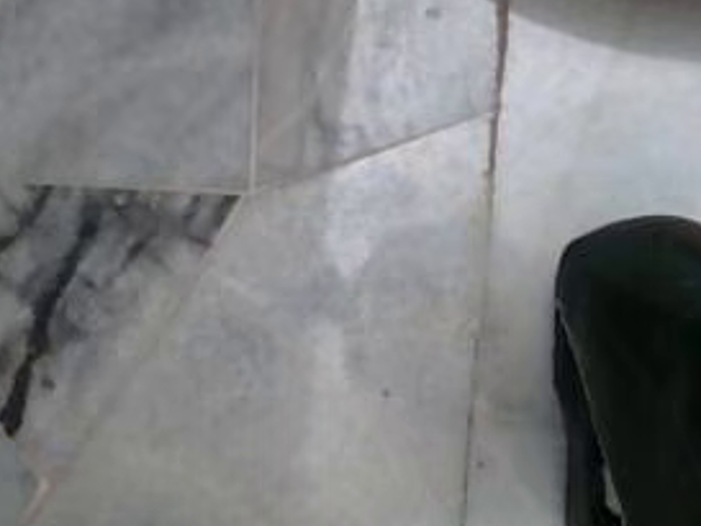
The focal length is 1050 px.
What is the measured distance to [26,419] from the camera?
63.7cm

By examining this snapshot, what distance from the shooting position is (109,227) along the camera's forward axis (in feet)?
2.069

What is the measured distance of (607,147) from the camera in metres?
0.638

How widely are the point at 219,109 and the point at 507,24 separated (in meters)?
0.179

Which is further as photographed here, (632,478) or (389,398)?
(389,398)

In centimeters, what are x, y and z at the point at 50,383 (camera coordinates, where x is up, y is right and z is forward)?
(-7.6, -18.9, 63.6)

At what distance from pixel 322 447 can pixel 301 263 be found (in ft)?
0.373

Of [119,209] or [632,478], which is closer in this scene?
[632,478]

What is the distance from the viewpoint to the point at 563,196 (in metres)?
0.640

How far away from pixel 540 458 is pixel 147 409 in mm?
239

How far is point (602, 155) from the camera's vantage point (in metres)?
0.639

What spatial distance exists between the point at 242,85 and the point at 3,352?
0.737ft

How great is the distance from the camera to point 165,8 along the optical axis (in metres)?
0.620

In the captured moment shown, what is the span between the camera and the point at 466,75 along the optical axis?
632 millimetres

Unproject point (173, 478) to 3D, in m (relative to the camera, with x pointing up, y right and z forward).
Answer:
(-0.134, -0.111, 0.644)

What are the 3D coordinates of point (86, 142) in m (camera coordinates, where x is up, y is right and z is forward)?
(0.075, -0.165, 0.625)

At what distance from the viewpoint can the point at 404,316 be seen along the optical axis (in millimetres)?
644

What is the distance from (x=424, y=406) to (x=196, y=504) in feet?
0.501

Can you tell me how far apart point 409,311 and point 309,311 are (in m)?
0.060

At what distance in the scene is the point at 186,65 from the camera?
24.56 inches

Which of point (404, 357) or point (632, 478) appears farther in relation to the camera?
point (404, 357)
